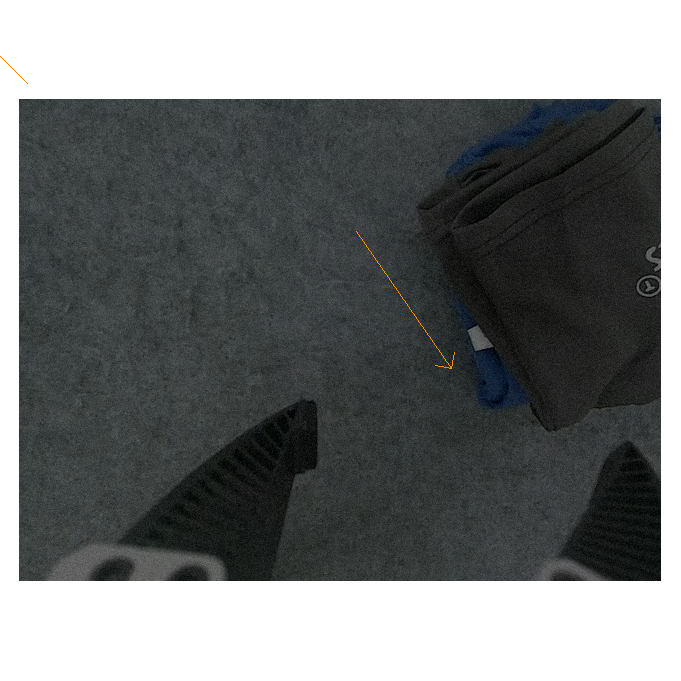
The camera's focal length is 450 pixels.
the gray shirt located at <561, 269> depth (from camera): 23.7 cm
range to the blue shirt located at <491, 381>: 26.6 cm
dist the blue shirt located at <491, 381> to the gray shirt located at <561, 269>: 7.3 cm
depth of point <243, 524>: 8.7 cm
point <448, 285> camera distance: 29.0 cm
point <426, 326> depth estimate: 29.1 cm
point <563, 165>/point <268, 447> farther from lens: point <563, 165>
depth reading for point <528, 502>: 30.6 cm
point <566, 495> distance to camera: 30.9 cm
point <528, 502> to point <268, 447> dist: 25.3 cm
